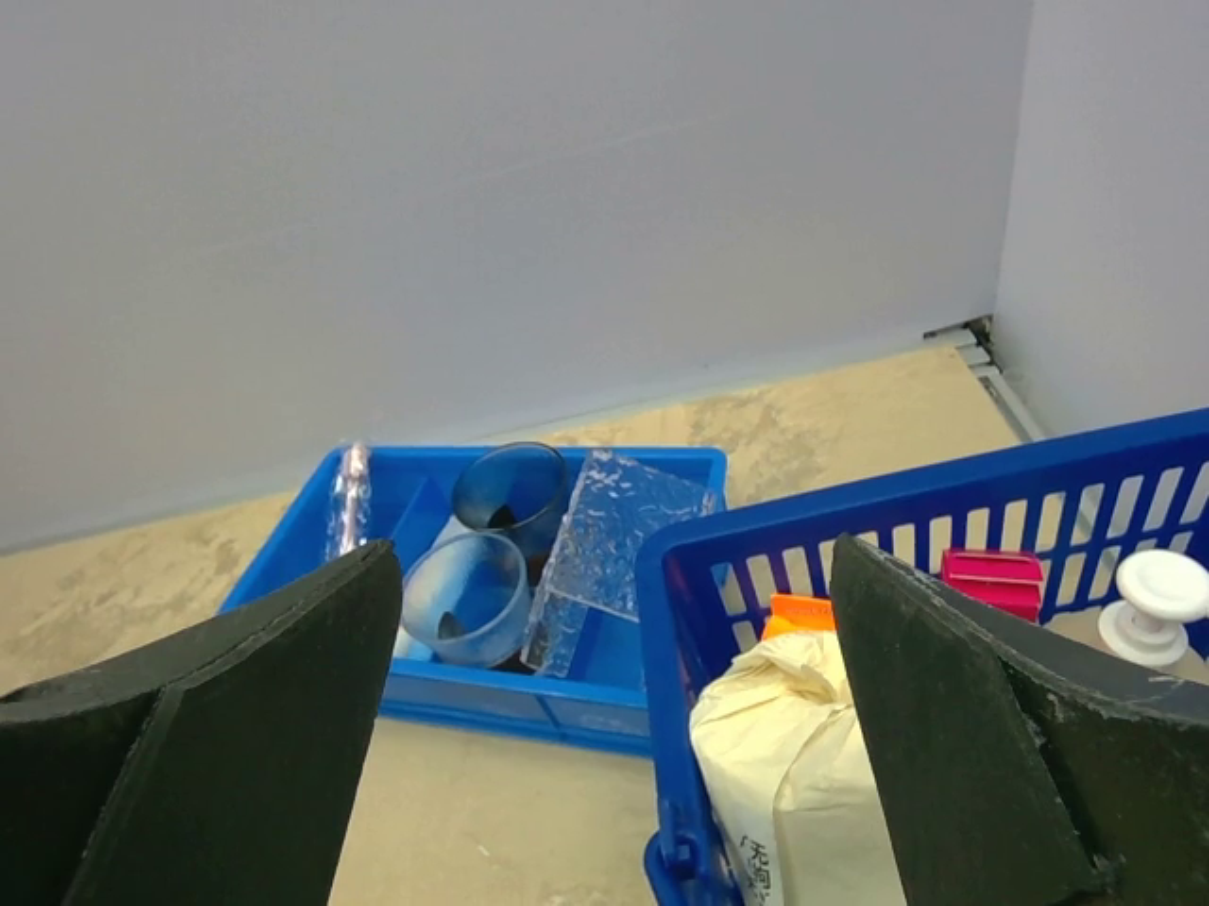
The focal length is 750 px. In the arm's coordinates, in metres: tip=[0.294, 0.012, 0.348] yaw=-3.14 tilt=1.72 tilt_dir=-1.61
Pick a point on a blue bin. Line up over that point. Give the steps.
Blue bin: pixel (1119, 491)
Going straight down, the gripper lands at: (720, 821)
Offset right in the image ≈ 0.194 m
Offset up in the image ≈ 0.149 m
Image right, in the arm's axes = (cos(yaw), sin(yaw)) = (cos(-3.14), sin(-3.14)) = (-1.000, -0.002)
Image up, in the arm's axes = (-sin(yaw), cos(yaw)) = (0.002, -1.000)
Move = offset right × image right + offset up × image up = 0.194 × (-1.000, -0.002) + 0.149 × (0.002, -1.000) = (-0.194, -0.149) m
Goal = tip + move = (0.294, 0.012) + (-0.194, -0.149) = (0.100, -0.137) m
Length of the move = √((-0.194)² + (-0.149)²) = 0.245 m
Lined up before moving (within 0.02 m)? 0.245 ≥ 0.02, so no
